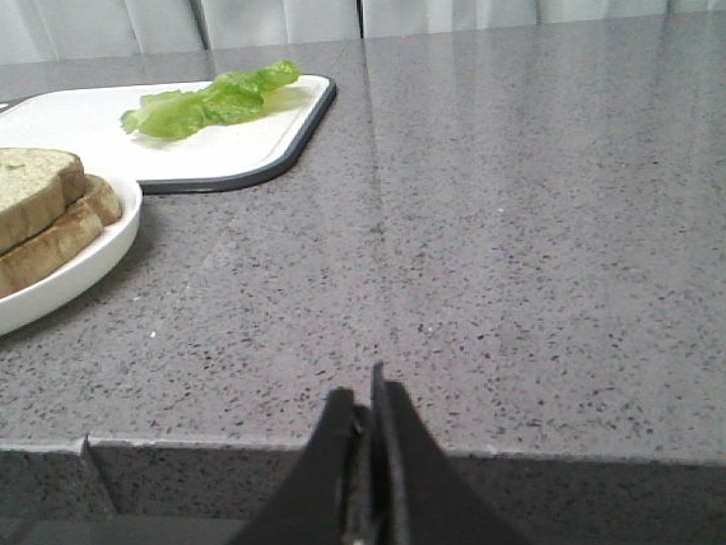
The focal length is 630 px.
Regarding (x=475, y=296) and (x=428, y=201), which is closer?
(x=475, y=296)

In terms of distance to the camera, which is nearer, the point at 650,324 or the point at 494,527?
the point at 494,527

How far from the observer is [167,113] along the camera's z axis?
0.459 meters

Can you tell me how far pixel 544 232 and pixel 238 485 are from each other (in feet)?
0.601

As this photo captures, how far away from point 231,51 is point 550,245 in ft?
1.874

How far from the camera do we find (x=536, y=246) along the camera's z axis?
0.968ft

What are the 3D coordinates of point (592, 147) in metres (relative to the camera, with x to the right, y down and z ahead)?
(0.142, -0.078, 0.391)

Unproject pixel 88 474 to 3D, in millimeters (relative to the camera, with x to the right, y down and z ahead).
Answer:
(-94, 69, 216)

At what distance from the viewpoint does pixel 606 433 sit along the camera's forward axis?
196mm

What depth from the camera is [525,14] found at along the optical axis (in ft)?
2.327

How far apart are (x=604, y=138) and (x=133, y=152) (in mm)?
322

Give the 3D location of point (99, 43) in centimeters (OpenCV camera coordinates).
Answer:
(-32.9, -28.6, 78.4)

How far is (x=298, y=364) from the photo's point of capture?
23.7 centimetres

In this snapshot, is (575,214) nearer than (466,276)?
No

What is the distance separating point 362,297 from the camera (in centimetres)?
27.3

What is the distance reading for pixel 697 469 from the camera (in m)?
0.185

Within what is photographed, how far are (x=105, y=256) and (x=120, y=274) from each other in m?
0.019

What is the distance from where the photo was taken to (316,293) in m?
0.278

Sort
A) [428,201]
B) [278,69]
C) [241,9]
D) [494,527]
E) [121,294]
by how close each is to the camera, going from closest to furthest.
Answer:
[494,527] < [121,294] < [428,201] < [278,69] < [241,9]

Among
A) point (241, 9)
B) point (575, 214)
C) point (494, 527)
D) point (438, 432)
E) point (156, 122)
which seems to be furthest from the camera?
point (241, 9)

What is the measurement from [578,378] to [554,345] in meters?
0.019

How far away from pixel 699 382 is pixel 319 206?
212 mm

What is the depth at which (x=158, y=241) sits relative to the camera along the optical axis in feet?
1.103
